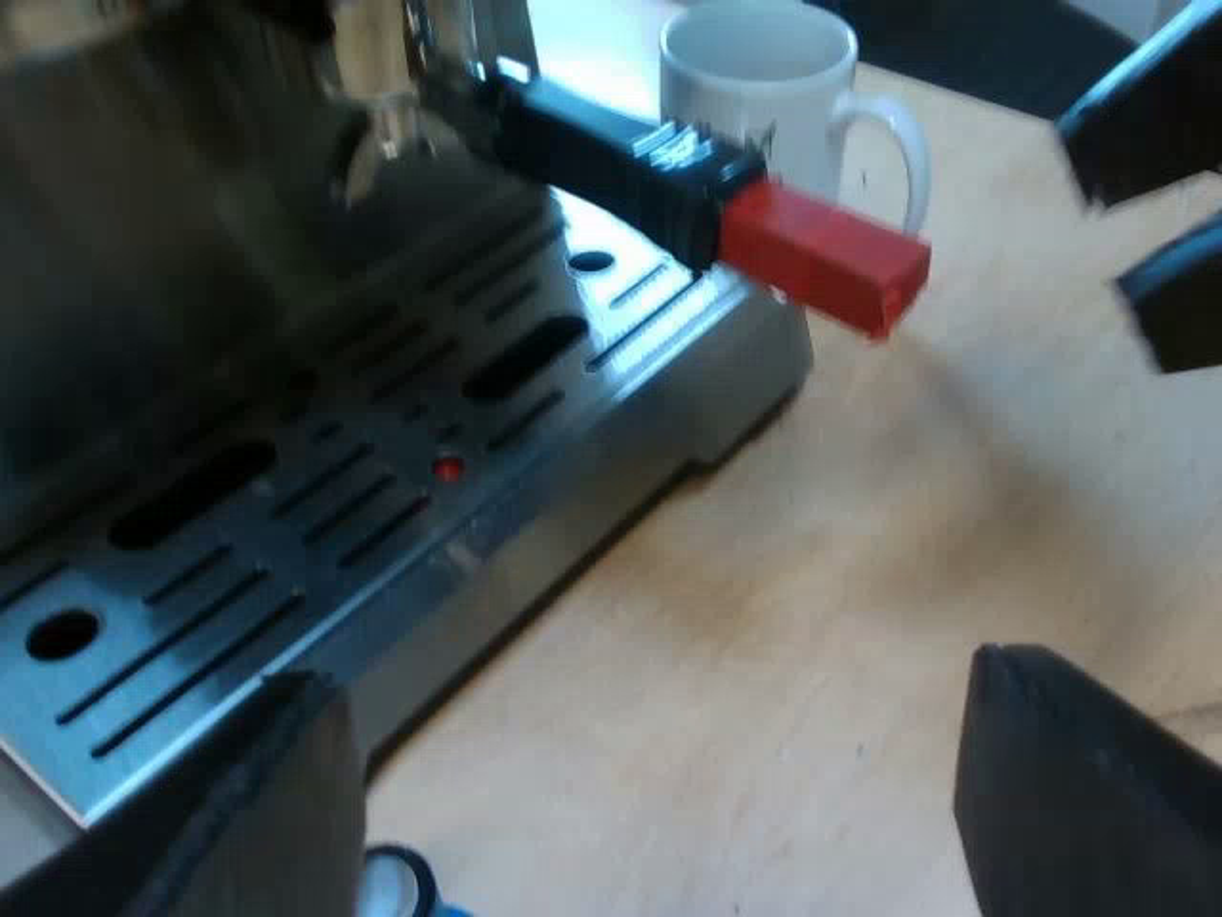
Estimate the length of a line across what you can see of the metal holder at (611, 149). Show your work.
Actual size ≈ 2.9 cm
Edge pixels: (638, 232), (694, 127)
Size in pixels = √((694 − 638)² + (232 − 127)²) = 119 px
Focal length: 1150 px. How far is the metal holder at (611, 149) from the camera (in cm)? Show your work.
Depth = focal length × actual size / size in pixels = 1150 × 2.9 / 119 = 28.0 cm
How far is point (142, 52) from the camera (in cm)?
32.3
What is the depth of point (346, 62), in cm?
30.4
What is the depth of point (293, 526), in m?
0.342
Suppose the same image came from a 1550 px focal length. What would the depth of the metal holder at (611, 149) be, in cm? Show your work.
Depth = focal length × actual size / size in pixels = 1550 × 2.9 / 119 = 37.8 cm
